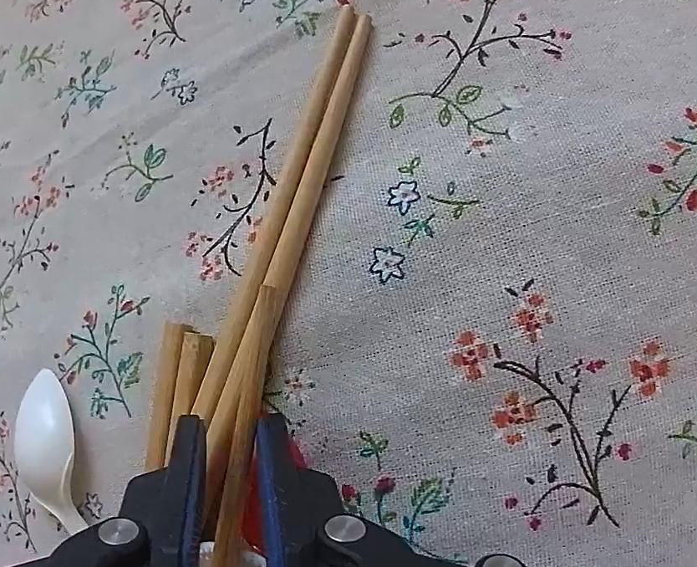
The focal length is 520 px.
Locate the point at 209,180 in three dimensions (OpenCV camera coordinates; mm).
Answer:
(-44, -34, 160)

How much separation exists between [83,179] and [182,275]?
74mm

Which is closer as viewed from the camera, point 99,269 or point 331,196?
point 331,196

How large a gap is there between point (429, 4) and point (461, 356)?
10.6 centimetres

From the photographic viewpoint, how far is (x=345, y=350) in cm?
13.2

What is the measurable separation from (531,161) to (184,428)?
0.11 m

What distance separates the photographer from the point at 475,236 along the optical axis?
0.410ft

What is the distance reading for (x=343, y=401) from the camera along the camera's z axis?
129mm

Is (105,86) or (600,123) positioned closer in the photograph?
(600,123)

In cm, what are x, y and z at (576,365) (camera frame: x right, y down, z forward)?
(5.4, 1.8, 11.1)

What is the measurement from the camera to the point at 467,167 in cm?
12.9

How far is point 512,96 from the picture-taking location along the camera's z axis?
128mm

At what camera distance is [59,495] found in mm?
143

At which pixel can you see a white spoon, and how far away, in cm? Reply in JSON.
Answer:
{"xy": [47, 429], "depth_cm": 15.0}

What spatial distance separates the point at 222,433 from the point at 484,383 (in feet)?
0.22

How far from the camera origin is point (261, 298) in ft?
0.44

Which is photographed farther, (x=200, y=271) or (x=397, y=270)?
(x=200, y=271)

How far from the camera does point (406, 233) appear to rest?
13.1 centimetres
